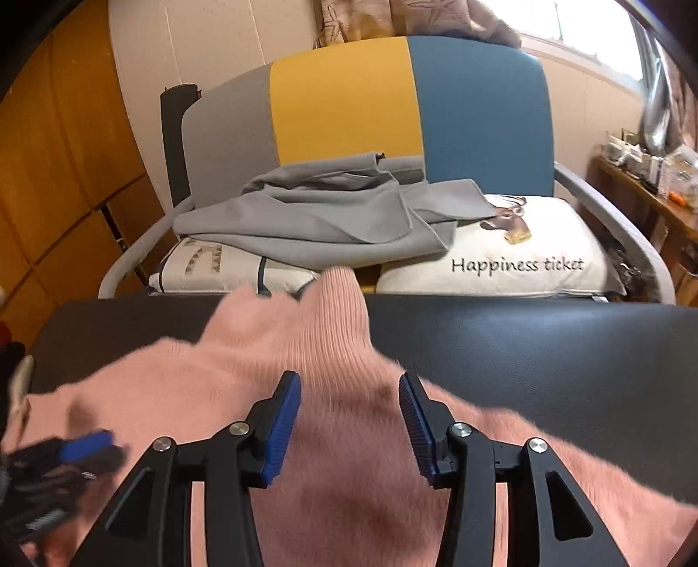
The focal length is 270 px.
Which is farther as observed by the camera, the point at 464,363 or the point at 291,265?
the point at 291,265

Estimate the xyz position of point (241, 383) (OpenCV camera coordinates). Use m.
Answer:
(-0.072, 0.052, 0.164)

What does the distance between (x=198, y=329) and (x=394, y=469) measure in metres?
0.229

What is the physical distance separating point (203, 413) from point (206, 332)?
3.08 inches

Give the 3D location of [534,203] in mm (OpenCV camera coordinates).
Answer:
(411, -225, 457)

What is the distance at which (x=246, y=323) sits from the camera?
20.0 centimetres

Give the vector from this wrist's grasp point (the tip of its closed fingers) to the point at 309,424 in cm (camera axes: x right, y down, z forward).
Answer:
(-2.3, 3.1, 1.2)

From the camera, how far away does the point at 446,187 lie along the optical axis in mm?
477

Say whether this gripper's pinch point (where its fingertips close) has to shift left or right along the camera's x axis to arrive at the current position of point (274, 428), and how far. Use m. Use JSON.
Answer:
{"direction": "left", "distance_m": 0.025}

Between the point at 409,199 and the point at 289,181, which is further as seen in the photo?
the point at 289,181

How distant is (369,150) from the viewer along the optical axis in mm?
586

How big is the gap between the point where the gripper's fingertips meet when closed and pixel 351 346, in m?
0.032

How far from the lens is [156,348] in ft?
0.650

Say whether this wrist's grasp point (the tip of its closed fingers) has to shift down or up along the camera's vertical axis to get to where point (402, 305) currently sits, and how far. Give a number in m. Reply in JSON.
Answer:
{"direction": "up", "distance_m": 0.036}

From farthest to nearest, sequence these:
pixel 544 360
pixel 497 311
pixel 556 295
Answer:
pixel 556 295 > pixel 497 311 > pixel 544 360

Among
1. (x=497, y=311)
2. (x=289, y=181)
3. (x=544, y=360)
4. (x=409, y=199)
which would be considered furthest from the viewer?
(x=289, y=181)

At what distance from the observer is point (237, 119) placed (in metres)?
0.603

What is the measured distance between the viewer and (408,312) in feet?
0.727

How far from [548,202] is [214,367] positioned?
0.690 meters

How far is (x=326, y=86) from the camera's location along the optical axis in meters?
0.515

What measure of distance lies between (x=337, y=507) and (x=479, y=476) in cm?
8.8

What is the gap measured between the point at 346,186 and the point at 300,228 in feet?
0.492

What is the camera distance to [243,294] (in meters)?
0.235

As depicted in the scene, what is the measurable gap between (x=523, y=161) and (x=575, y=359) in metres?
0.602

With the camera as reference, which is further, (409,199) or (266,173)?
(266,173)

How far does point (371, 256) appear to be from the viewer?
439 mm

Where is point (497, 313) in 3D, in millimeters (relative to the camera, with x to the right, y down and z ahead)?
(126, 7, 202)
